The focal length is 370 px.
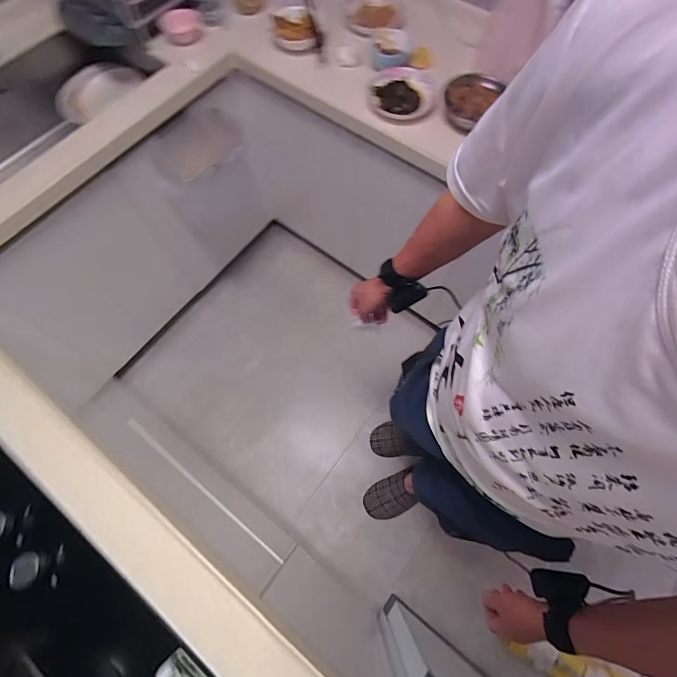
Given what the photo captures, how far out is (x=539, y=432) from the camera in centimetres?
32.0

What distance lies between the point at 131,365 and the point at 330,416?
825mm

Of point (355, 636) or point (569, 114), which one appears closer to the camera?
point (569, 114)

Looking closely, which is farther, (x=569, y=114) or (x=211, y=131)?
(x=211, y=131)

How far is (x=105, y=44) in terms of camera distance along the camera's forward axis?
1.039 metres

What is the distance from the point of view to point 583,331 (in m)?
0.236

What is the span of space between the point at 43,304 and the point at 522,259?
1.343 meters

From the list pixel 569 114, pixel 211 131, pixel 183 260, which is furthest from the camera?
pixel 183 260

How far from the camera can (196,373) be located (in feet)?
5.040

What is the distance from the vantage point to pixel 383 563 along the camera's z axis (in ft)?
4.162

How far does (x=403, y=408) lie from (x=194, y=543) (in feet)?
1.432

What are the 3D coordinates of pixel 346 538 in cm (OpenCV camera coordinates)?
(2.9, 70.6, 131.7)

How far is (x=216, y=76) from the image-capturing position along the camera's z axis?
106.8cm

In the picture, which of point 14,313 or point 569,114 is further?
point 14,313

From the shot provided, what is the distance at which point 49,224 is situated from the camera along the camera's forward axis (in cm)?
100.1

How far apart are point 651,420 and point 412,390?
0.511 meters

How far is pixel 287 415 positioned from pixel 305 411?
7.3 cm

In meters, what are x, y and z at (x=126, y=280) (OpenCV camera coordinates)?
(-0.768, -0.212, 1.352)

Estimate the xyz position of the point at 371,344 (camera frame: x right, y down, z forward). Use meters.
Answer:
(0.143, 0.026, 1.596)

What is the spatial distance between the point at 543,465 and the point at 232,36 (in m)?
1.314

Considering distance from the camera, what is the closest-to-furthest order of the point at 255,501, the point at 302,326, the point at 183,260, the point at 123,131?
the point at 123,131
the point at 255,501
the point at 183,260
the point at 302,326

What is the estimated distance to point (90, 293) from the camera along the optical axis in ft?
4.146

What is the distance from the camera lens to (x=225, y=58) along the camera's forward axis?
1.045 meters
